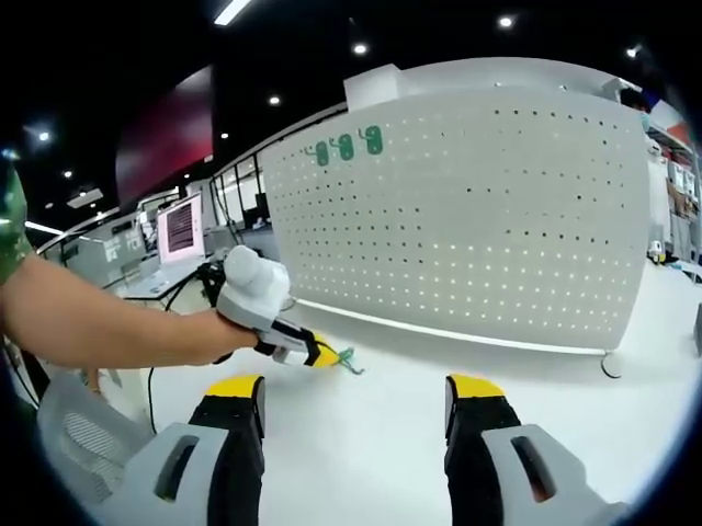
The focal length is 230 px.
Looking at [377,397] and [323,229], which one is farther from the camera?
[323,229]

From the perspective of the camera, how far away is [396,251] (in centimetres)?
35.5

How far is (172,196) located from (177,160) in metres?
5.595

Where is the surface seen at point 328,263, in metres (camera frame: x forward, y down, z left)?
(0.450, -0.015, 0.051)

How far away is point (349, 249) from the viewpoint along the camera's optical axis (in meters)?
0.407

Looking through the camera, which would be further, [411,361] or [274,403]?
[411,361]

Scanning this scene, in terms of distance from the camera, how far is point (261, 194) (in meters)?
2.661

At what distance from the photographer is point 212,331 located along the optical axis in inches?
7.95

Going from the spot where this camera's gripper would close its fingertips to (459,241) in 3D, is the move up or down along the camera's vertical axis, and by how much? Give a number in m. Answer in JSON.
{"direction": "up", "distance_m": 0.096}

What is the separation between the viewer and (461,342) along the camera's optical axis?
0.332 metres

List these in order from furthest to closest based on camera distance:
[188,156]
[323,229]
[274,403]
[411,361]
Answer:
1. [188,156]
2. [323,229]
3. [411,361]
4. [274,403]

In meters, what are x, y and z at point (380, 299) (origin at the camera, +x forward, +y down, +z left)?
(0.409, 0.050, -0.045)

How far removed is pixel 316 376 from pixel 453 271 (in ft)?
0.827

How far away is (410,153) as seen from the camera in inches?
11.14

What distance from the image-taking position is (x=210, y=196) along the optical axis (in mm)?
4899

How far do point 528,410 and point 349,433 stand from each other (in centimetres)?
21.6

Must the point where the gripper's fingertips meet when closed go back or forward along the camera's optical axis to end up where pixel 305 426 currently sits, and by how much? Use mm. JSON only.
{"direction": "forward", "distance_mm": 102}

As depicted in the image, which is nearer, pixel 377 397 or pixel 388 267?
pixel 377 397

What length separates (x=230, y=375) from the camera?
323 mm

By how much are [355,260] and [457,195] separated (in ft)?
0.677

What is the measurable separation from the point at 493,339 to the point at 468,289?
3.77 inches

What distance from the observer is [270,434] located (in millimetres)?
217

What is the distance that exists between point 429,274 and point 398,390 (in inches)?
6.84

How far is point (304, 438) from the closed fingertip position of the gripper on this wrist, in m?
0.176

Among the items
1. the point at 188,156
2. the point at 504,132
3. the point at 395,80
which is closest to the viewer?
the point at 504,132

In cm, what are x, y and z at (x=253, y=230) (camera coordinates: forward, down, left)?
(248.5, -47.3, 117.0)

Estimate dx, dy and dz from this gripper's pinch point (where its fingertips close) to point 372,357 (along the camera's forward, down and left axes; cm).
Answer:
(21.1, 7.8, -1.6)
